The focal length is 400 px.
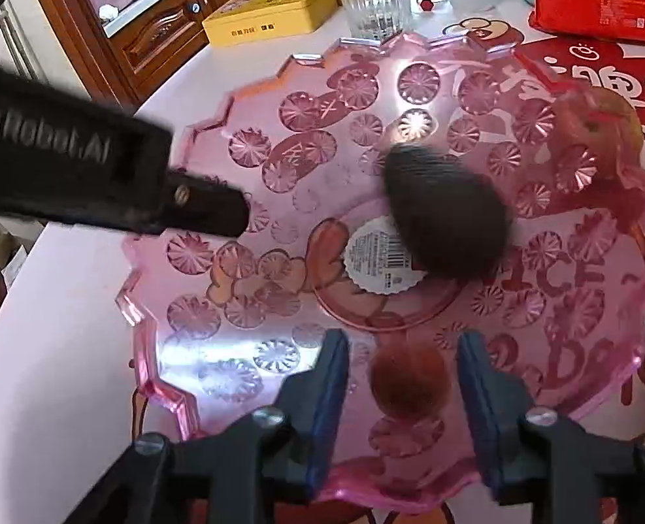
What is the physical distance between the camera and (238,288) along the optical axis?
23.2 cm

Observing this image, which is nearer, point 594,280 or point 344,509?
point 594,280

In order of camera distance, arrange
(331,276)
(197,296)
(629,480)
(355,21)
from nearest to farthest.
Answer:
(629,480) → (197,296) → (331,276) → (355,21)

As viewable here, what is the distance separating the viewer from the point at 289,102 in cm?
26.2

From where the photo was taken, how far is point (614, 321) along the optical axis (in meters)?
0.116

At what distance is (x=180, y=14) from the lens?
124.4 centimetres

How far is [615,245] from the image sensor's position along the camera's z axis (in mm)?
130

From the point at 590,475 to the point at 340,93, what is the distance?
259mm

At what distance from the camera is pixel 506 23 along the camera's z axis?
368 millimetres

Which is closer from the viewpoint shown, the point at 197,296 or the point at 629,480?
the point at 629,480

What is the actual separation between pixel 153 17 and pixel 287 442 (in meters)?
1.524

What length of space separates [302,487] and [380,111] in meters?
0.234

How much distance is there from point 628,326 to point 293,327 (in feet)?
0.548

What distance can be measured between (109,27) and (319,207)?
1.221 m

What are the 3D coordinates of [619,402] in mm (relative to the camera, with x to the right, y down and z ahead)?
(142, 74, 148)

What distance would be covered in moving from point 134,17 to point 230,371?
1.394 meters

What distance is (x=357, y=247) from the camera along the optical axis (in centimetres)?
24.3

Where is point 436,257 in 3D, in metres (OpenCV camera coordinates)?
(0.053, -0.002, 0.180)

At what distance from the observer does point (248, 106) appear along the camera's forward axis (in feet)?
0.856

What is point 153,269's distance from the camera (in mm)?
201

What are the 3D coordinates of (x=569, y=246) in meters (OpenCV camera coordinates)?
(0.109, -0.006, 0.153)

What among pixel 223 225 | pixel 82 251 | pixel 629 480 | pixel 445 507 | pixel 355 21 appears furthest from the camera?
pixel 355 21

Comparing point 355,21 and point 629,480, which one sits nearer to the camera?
point 629,480
